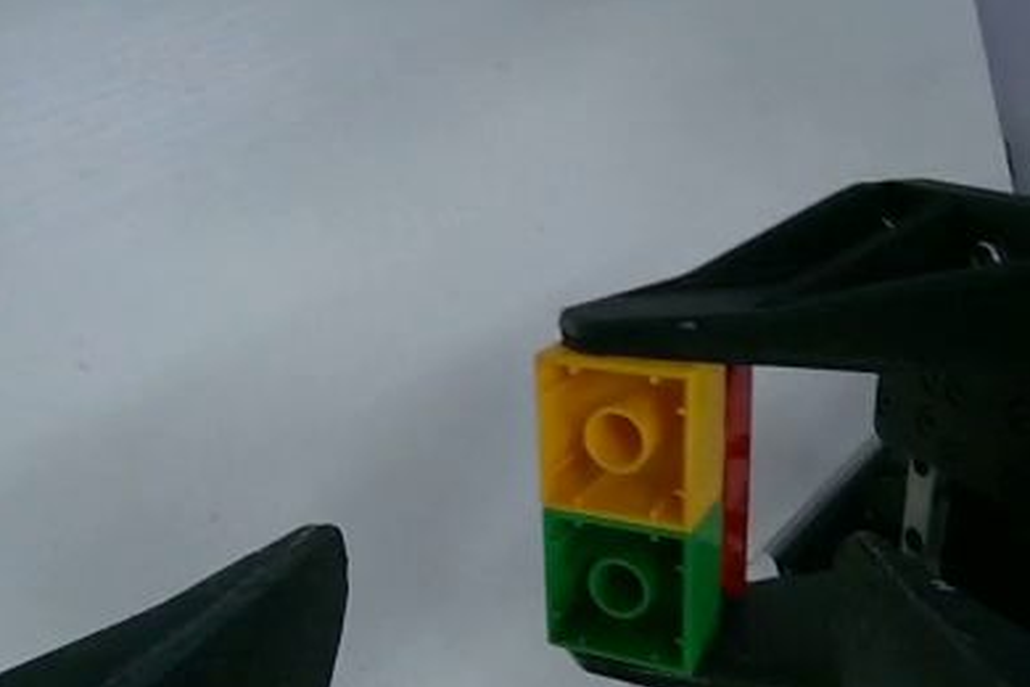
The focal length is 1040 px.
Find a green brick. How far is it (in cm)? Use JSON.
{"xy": [632, 590], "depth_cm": 20.7}
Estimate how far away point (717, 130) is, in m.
0.519
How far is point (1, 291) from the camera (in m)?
0.311
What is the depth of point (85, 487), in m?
0.333
